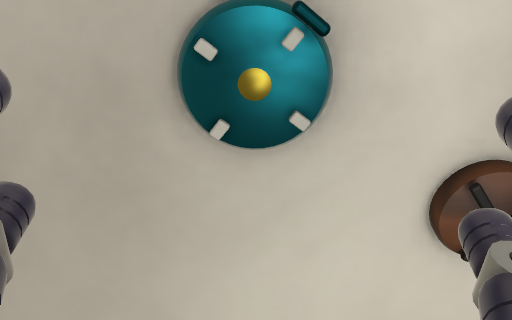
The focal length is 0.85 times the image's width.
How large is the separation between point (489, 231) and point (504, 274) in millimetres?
30

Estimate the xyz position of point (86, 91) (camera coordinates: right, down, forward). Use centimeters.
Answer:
(-14.2, -5.8, 36.6)

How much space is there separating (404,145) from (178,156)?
0.662ft

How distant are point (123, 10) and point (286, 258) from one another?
0.276 metres

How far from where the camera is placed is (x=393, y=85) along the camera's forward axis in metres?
0.361

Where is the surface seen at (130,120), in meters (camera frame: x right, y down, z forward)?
(-0.109, -0.034, 0.377)

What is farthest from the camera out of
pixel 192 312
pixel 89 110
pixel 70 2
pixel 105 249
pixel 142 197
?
pixel 192 312

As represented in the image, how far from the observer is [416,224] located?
42.4 cm

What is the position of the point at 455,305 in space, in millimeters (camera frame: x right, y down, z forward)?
(216, 157, 471)

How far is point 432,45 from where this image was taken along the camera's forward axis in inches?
13.64

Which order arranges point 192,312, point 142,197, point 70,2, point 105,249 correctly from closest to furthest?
point 70,2 → point 142,197 → point 105,249 → point 192,312

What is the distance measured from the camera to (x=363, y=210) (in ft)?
1.368

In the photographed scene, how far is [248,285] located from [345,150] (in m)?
0.181

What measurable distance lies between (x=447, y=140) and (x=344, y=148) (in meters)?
0.090

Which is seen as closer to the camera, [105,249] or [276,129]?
[276,129]

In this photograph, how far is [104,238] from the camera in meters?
0.434

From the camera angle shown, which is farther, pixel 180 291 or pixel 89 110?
pixel 180 291

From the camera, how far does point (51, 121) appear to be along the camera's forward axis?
14.90 inches

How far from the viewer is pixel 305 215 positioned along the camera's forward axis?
420 millimetres

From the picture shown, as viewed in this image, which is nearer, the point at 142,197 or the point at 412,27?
the point at 412,27

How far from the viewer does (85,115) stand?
376 mm

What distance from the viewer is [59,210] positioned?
0.420 metres

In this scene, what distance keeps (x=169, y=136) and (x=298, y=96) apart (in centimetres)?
12.1
